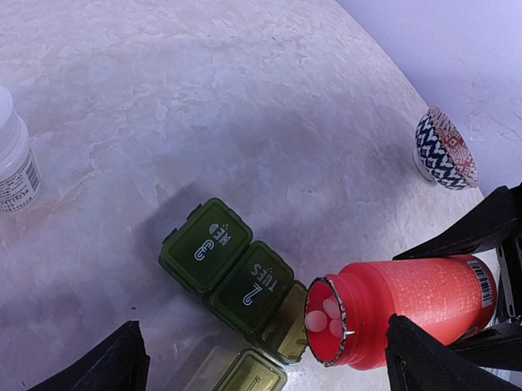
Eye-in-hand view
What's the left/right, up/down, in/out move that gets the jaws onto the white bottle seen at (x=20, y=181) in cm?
10.3 cm left, 5.2 cm up, 2.3 cm forward

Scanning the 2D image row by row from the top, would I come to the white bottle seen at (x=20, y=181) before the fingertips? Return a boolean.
true

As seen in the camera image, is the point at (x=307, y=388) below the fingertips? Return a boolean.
true

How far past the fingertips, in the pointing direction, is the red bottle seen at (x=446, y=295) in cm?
1.3 cm

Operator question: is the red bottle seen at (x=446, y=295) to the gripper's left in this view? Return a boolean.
false

